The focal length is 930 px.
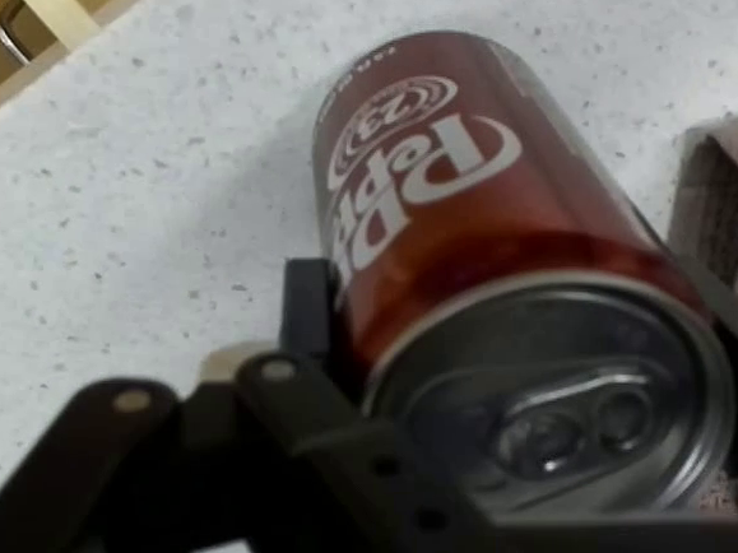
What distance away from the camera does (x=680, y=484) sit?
13.8cm

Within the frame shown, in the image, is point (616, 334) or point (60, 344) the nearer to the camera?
point (616, 334)

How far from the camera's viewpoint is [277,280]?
24.6 cm

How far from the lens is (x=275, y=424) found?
0.372 ft

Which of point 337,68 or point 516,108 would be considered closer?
point 516,108

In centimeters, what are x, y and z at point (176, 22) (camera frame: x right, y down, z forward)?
(-4.3, -5.7, 20.4)

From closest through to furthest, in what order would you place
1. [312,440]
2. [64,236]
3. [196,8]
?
[312,440] → [196,8] → [64,236]

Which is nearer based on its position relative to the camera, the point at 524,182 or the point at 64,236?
the point at 524,182

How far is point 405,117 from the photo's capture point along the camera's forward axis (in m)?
0.163

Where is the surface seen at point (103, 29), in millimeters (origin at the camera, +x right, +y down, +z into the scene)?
(-59, -55, 203)

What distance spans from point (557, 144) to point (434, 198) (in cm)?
2.7

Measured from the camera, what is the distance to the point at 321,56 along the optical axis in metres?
0.214

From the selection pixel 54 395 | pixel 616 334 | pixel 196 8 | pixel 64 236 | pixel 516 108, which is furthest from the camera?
pixel 54 395

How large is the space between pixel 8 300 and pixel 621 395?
0.167 metres

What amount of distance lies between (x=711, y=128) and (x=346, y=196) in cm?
12.4

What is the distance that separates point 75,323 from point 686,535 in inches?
7.17

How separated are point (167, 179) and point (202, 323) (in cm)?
4.4

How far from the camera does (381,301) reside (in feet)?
0.425

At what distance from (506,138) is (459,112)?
0.012 m

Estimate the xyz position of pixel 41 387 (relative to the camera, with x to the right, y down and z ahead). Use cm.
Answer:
(-9.0, 3.0, 25.4)

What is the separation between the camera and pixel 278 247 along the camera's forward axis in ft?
0.787

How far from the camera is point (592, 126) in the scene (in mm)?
235

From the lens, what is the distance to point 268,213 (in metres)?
0.234
